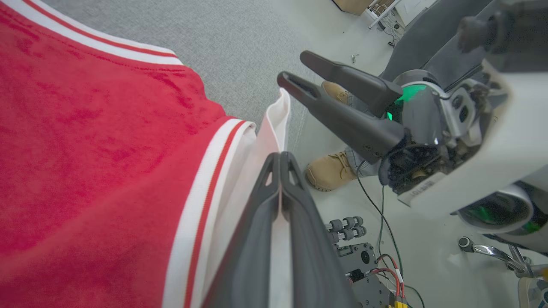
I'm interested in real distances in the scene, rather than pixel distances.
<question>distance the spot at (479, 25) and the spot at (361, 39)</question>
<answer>177.5 centimeters.</answer>
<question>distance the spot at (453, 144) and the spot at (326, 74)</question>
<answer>9.9 centimeters.</answer>
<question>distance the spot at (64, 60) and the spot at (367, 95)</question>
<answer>20.8 centimeters.</answer>
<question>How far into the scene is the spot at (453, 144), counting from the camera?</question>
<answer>9.8 centimeters.</answer>
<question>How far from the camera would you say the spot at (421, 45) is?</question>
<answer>60.6 centimeters.</answer>
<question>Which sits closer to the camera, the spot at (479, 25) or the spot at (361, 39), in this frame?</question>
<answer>The spot at (479, 25).</answer>
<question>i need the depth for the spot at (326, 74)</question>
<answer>16.7 centimeters.</answer>
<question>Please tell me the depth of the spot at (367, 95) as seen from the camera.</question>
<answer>16.2 centimeters.</answer>
